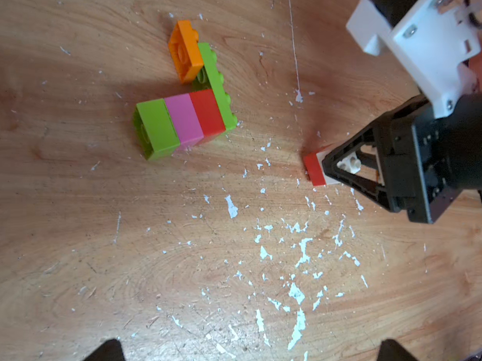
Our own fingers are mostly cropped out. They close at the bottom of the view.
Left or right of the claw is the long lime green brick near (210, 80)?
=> Left
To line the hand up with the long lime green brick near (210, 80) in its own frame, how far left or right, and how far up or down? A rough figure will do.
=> Left: 30 millimeters, up: 78 millimeters
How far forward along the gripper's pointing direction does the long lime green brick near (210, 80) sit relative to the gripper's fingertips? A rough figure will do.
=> Roughly 156 millimeters
